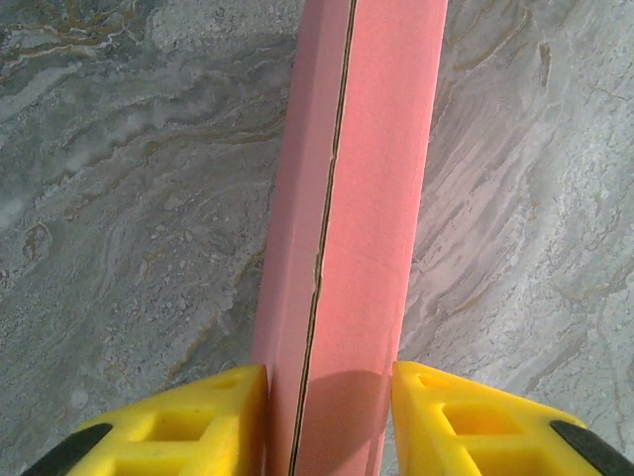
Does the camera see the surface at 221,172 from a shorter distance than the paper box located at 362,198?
no

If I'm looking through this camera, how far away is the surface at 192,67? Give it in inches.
8.7 in

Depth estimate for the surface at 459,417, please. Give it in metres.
0.070 m

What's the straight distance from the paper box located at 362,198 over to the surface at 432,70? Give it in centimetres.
3.1 cm

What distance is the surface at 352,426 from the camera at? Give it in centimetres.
7.7 cm

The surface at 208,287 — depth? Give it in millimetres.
221 mm

